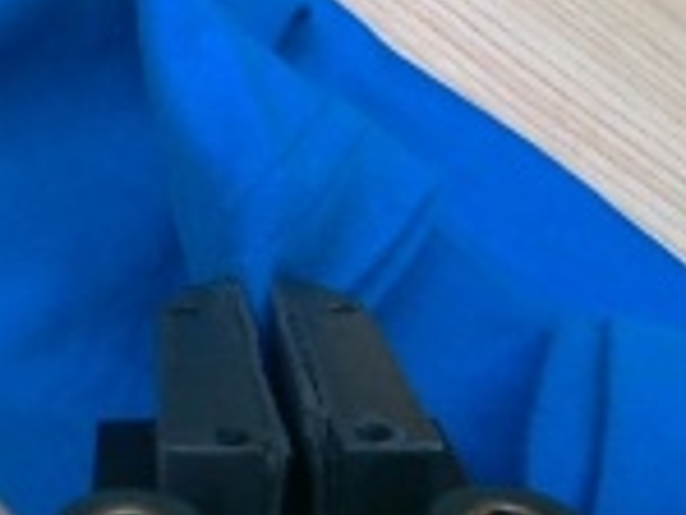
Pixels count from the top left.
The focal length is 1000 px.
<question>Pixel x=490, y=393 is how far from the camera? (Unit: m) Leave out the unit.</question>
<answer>0.174</answer>
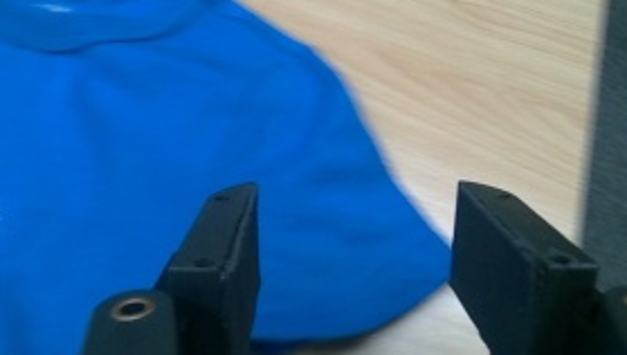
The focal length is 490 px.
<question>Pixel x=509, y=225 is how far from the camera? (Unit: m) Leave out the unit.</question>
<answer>0.081</answer>
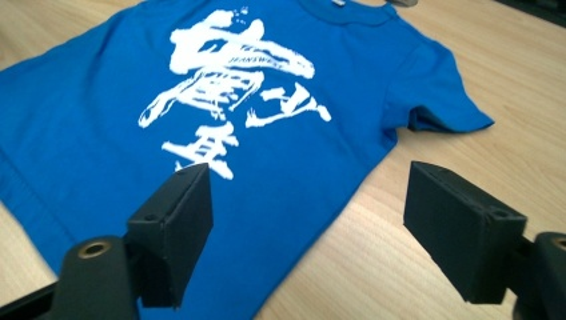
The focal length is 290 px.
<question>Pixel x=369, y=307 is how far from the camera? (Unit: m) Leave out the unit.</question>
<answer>0.183</answer>
